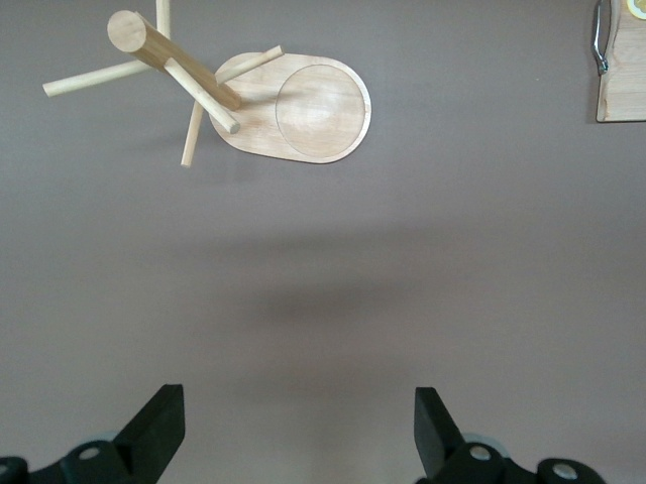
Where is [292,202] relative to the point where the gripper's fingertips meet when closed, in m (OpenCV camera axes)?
(-0.037, -0.124, 0.383)

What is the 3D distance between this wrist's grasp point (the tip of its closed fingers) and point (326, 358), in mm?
449

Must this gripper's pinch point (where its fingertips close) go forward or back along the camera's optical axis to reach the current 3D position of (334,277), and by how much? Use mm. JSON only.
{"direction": "forward", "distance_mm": 407}

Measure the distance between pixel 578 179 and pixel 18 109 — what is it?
76.9 cm

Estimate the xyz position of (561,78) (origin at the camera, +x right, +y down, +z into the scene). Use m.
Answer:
(0.313, -0.224, 0.514)

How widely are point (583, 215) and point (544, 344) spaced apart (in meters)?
0.20

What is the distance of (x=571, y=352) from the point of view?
60.1cm

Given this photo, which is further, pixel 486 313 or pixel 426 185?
pixel 486 313

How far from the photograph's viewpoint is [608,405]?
0.62 m

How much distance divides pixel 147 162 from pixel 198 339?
267 mm

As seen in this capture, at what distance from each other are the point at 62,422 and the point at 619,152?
929 millimetres

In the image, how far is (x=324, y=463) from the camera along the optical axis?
0.64m

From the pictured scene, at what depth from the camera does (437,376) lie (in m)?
0.61

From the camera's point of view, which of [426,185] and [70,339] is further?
[70,339]

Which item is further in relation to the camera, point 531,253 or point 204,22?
point 531,253

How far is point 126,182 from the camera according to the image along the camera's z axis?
539 mm

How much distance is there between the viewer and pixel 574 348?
600 millimetres

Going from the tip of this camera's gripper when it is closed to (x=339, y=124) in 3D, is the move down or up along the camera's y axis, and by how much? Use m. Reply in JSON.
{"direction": "up", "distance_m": 0.223}

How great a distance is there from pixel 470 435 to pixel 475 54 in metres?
0.57

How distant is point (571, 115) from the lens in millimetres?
525

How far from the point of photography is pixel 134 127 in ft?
1.72

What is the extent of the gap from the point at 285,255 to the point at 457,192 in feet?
0.85

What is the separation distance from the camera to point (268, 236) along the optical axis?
55.8 cm

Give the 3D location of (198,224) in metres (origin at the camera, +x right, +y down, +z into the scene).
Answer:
(-0.181, -0.031, 0.553)

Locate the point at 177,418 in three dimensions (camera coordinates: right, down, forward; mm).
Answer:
(-56, 65, 145)
